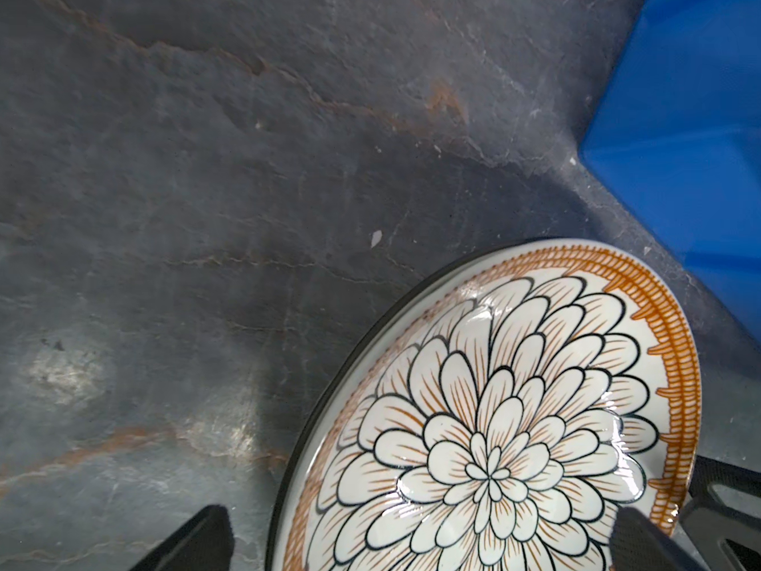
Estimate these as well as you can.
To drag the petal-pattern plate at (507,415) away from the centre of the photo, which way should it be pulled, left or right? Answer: right
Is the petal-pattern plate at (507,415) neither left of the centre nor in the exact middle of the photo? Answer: yes
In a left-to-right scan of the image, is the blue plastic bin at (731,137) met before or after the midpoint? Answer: after
